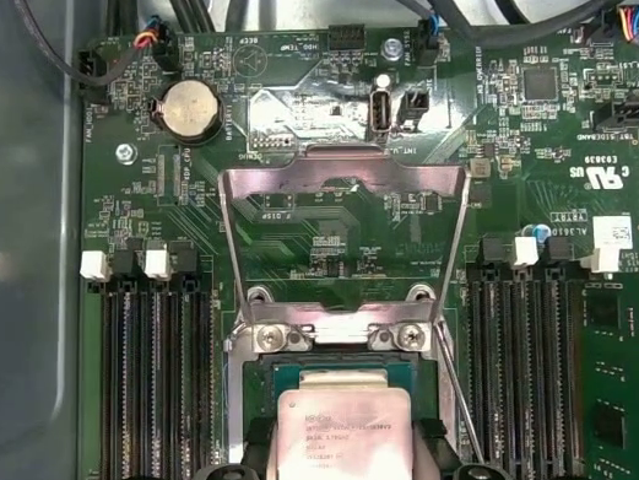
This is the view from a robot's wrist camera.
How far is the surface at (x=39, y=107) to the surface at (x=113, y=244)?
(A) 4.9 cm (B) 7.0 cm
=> A
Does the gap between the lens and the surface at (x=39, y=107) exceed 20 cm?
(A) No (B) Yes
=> A
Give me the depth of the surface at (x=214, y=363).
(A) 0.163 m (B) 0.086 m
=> A
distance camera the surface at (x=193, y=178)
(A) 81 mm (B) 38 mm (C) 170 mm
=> C
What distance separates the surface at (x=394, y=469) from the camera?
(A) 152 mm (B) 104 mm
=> A
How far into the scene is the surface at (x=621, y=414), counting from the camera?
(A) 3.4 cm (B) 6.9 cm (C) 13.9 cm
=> C
